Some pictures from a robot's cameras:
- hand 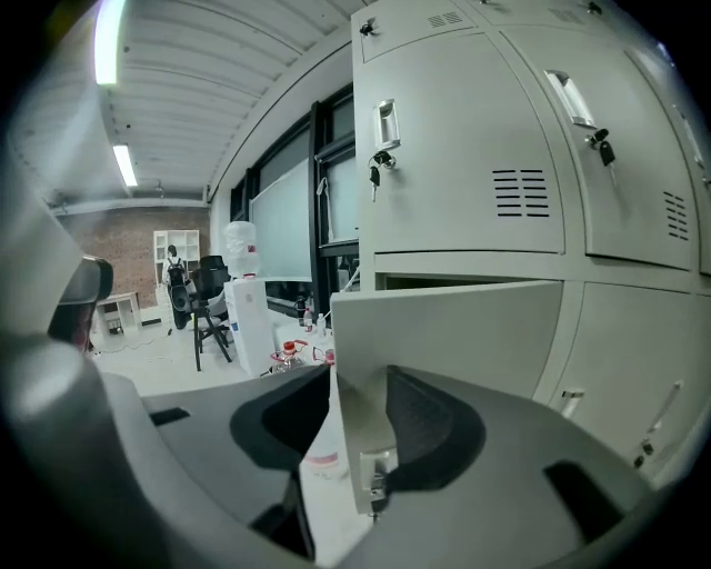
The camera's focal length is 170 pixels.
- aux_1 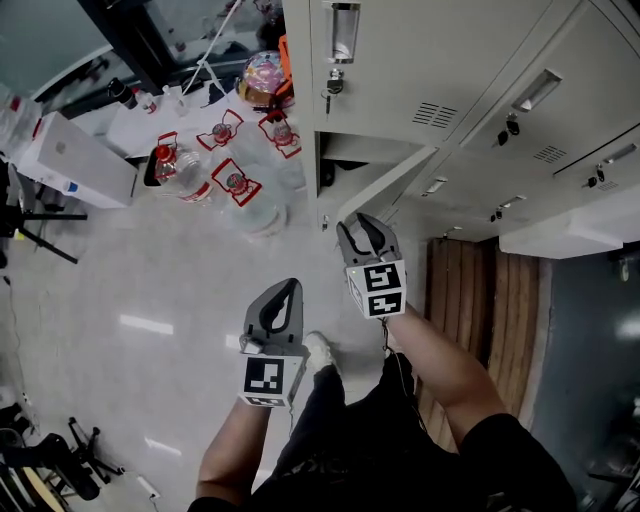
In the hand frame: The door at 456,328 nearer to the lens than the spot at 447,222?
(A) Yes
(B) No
(A)
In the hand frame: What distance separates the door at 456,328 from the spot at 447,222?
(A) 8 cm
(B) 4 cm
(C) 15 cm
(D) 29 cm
(C)
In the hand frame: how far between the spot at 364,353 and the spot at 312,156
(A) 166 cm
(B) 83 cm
(A)
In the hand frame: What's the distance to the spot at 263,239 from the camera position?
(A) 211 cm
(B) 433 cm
(A)
